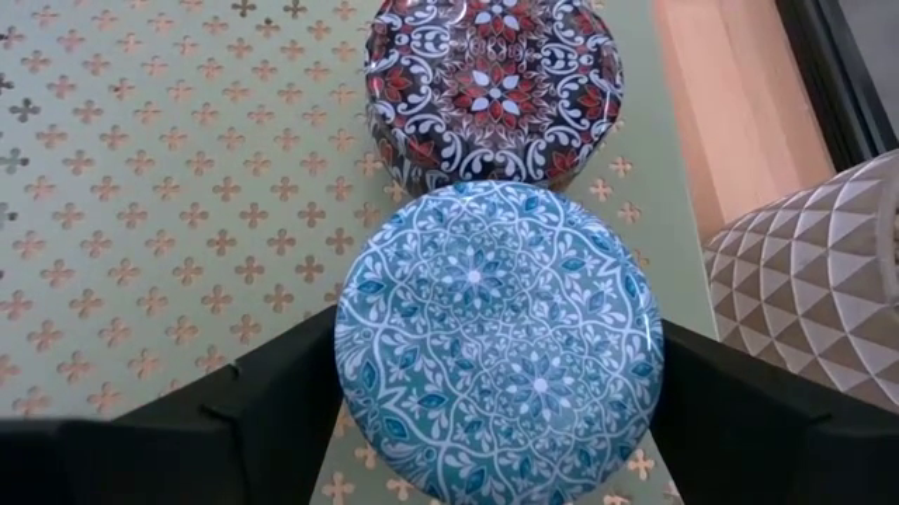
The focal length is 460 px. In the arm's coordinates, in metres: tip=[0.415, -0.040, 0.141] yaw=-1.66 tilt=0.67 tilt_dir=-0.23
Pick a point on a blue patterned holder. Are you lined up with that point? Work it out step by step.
Blue patterned holder: at (499, 337)
Where the gripper would land, going straight down: (492, 330)
Offset right in the image ≈ -0.004 m
Offset up in the image ≈ -0.004 m
Image right, in the arm's axes = (cos(yaw), sin(yaw)) = (cos(-1.66), sin(-1.66)) = (-0.089, -0.996)
Image up, in the arm's axes = (-sin(yaw), cos(yaw)) = (0.996, -0.089)
Move = offset right · image right + offset up · image up = -0.004 · (-0.089, -0.996) + (-0.004) · (0.996, -0.089) = (-0.004, 0.004) m
Goal = tip + move = (0.415, -0.040) + (-0.004, 0.004) = (0.411, -0.036) m
Distance to move = √((-0.004)² + 0.004²) = 0.006 m
Lined up (within 0.02 m)? 0.006 < 0.02, so yes
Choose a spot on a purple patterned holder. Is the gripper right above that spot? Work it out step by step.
Purple patterned holder: at (492, 84)
Where the gripper would land, going straight down: (492, 330)
Offset right in the image ≈ -0.003 m
Offset up in the image ≈ 0.053 m
Image right, in the arm's axes = (cos(yaw), sin(yaw)) = (cos(-1.66), sin(-1.66)) = (-0.089, -0.996)
Image up, in the arm's axes = (-sin(yaw), cos(yaw)) = (0.996, -0.089)
Move = offset right · image right + offset up · image up = -0.003 · (-0.089, -0.996) + 0.053 · (0.996, -0.089) = (0.053, -0.002) m
Goal = tip + move = (0.415, -0.040) + (0.053, -0.002) = (0.468, -0.042) m
Distance to move = √(0.053² + (-0.002)²) = 0.053 m
Lined up (within 0.02 m)? 0.053 ≥ 0.02, so no
